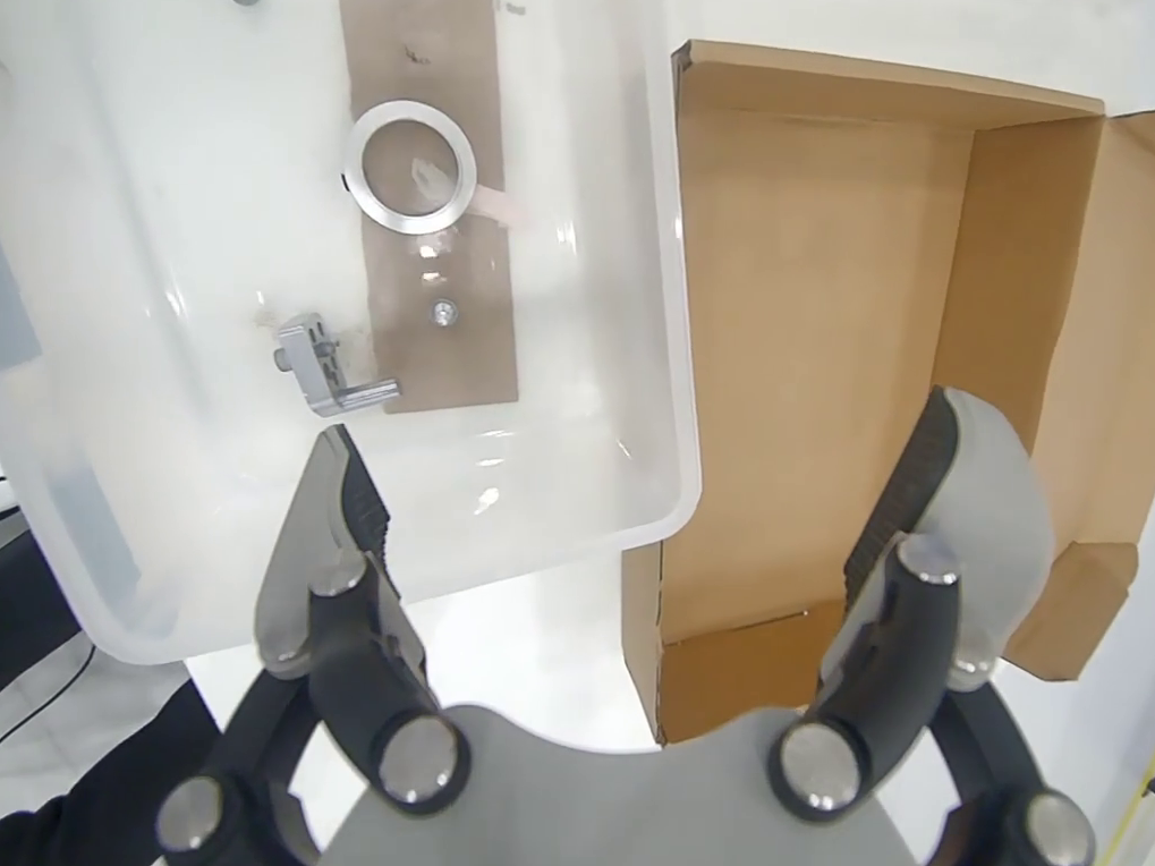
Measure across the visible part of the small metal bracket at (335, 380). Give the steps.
Actual span ≈ 4.6 cm
Edges: (277, 331), (368, 407)
Apparent span = √((368 − 277)² + (407 − 331)²) = 119 px
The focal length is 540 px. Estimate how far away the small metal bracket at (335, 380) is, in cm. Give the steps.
Distance = focal length × actual span ÷ apparent span = 540 × 4.6 ÷ 119 = 20.9 cm
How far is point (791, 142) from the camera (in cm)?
25.8
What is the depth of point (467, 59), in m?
0.212
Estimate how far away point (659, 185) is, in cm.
16.2
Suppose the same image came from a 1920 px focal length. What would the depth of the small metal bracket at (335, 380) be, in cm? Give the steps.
Distance = focal length × actual span ÷ apparent span = 1920 × 4.6 ÷ 119 = 74.2 cm
